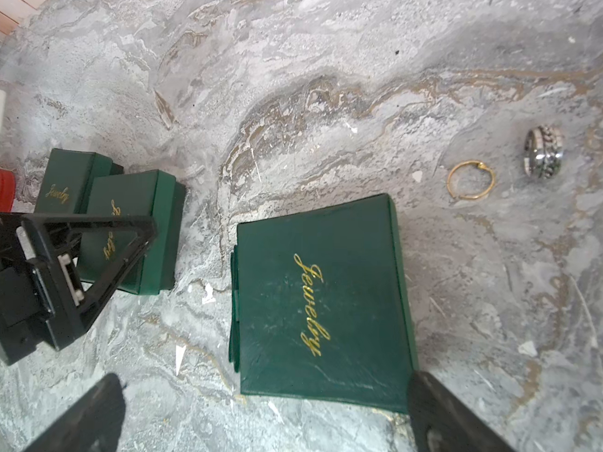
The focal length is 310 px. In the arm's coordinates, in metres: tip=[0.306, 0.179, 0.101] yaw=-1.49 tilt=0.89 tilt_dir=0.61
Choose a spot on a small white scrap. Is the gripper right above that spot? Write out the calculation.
Small white scrap: pixel (527, 348)
Going straight down, the gripper lands at: (336, 364)
Error right in the image ≈ 0.074 m
Error up in the image ≈ 0.007 m
Image right, in the arm's axes = (cos(yaw), sin(yaw)) = (cos(-1.49), sin(-1.49)) = (0.081, -0.997)
Image up, in the arm's axes = (-sin(yaw), cos(yaw)) = (0.997, 0.081)
Move = error right × image right + error up × image up = 0.074 × (0.081, -0.997) + 0.007 × (0.997, 0.081) = (0.013, -0.073) m
Goal = tip + move = (0.306, 0.179) + (0.013, -0.073) = (0.319, 0.106) m
Distance to move = √(0.013² + (-0.073)²) = 0.074 m
Lined up (within 0.02 m)? 0.074 ≥ 0.02, so no
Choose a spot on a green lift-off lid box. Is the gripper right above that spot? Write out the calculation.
Green lift-off lid box: pixel (149, 192)
Going straight down, the gripper lands at: (336, 364)
Error right in the image ≈ -0.134 m
Error up in the image ≈ 0.096 m
Image right, in the arm's axes = (cos(yaw), sin(yaw)) = (cos(-1.49), sin(-1.49)) = (0.081, -0.997)
Image up, in the arm's axes = (-sin(yaw), cos(yaw)) = (0.997, 0.081)
Move = error right × image right + error up × image up = -0.134 × (0.081, -0.997) + 0.096 × (0.997, 0.081) = (0.085, 0.141) m
Goal = tip + move = (0.306, 0.179) + (0.085, 0.141) = (0.391, 0.320) m
Distance to move = √(0.085² + 0.141²) = 0.165 m
Lined up (within 0.02 m)? 0.165 ≥ 0.02, so no
